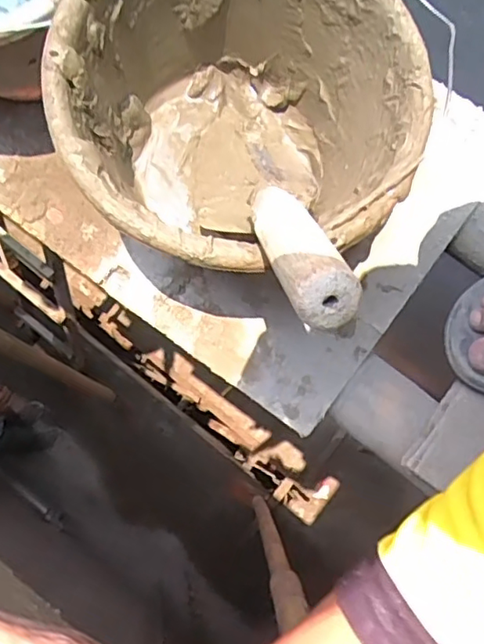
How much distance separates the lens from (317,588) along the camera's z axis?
262.0 centimetres

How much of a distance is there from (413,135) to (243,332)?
0.220 meters

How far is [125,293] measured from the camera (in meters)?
0.542

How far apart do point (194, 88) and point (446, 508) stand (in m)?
0.390

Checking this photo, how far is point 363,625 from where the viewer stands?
0.936ft

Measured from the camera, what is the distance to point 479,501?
0.291 metres

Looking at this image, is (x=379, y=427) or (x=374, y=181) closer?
(x=374, y=181)

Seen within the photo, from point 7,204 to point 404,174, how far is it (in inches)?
14.34

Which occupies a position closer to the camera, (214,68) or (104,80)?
(104,80)

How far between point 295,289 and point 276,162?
21.6 centimetres

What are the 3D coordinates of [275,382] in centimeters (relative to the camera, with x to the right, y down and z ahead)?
(2.9, 5.2, 52.0)

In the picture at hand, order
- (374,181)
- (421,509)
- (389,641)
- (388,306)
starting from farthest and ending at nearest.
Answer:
(388,306) > (374,181) > (421,509) > (389,641)

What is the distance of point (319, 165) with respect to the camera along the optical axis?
51.8 centimetres

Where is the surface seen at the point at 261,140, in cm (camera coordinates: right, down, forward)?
(1.6, -15.0, 49.1)

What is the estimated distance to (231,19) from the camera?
46.5 centimetres

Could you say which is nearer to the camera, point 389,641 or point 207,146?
point 389,641

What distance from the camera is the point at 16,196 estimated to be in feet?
1.818

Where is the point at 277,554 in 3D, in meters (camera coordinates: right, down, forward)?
(0.110, 0.707, 1.862)

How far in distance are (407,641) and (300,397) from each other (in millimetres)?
256

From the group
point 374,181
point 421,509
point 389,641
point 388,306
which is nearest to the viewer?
point 389,641

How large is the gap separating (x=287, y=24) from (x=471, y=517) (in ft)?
1.227

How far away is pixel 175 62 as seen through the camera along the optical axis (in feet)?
1.630

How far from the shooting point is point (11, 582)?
565mm
